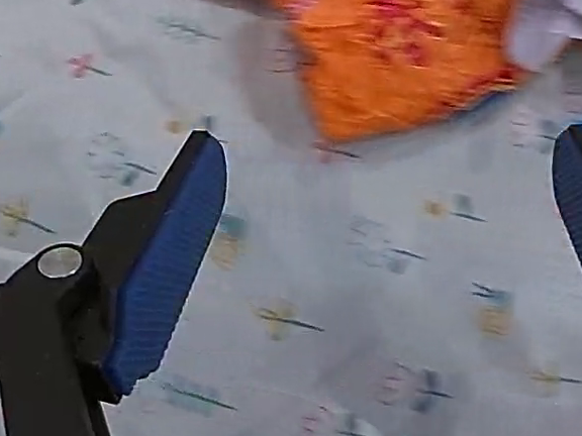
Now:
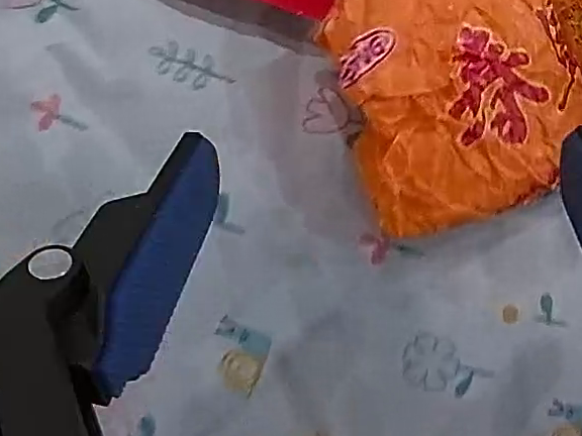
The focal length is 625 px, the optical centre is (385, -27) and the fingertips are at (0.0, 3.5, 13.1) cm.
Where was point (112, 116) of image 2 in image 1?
[130, 65]
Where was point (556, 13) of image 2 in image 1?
out of view
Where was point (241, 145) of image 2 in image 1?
[223, 83]
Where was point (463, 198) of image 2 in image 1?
[383, 106]
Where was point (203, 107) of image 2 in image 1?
[196, 57]
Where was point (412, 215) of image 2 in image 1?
[344, 117]
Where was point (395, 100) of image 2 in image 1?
[322, 32]
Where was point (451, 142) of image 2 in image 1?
[368, 63]
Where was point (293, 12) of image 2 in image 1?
out of view
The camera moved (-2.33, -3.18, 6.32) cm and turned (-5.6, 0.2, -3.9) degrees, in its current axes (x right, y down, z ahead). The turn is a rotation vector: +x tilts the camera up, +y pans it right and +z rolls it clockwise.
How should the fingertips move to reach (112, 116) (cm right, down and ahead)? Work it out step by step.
In image 1: (130, 65)
Lens distortion: large, but it has little effect on this depth
With the camera's turn undone = (130, 65) rotated by (5.6, -0.2, 3.9) degrees = (126, -14)
Parallax in y = -14 - 116 = -130 px
Pixels from centre = -14 - (-27) = 13 px
Depth = (focal length × move down - pixels from centre × move ahead) / parallax = (625 × (-3.18) - 13 × 6.32) / (-130) = (-1987.5 - 82.16) / (-130) = -2069.66 / (-130) = 15.9 cm
Right of the camera ≈ -7.6 cm
Down from the camera ≈ 4.0 cm
From the fingertips = (right, down, depth) - fingertips = (-7.6, 4.0, 15.9) - (0.0, 3.5, 13.1) = (-7.6, 0.5, 2.8) cm
Between the fingers? no
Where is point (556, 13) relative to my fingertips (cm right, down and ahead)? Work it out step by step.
In image 1: out of view, so can't triangulate
Estimated depth ≈ 17.2 cm
Right of the camera = (x - centre x) × depth / focal length = (556 - 385) × 17.2 / 625 = 4.7 cm
Down from the camera = (y - centre y) × depth / focal length = (13 - (-27)) × 17.2 / 625 = 1.1 cm
From the fingertips = (right, down, depth) - fingertips = (4.7, 1.1, 17.2) - (0.0, 3.5, 13.1) = (4.7, -2.4, 4.1) cm
Between the fingers? no
